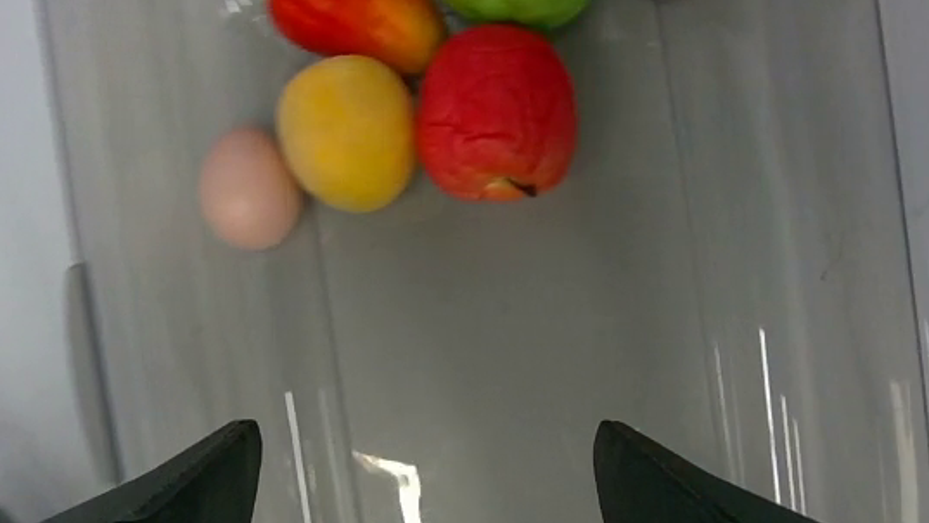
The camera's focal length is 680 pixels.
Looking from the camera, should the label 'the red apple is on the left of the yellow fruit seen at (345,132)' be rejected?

Yes.

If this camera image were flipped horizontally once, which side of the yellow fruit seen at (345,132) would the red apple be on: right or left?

Left.

